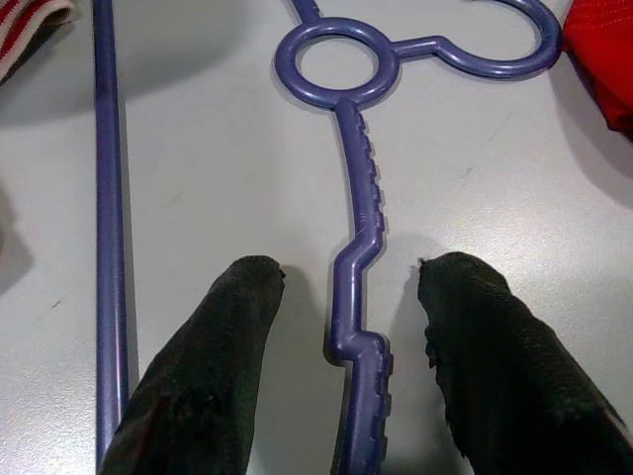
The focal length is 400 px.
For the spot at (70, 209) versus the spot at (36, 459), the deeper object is the spot at (70, 209).
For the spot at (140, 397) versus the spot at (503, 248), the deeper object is the spot at (503, 248).
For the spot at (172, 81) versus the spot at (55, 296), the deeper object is the spot at (172, 81).
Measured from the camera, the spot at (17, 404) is 0.10 m away.
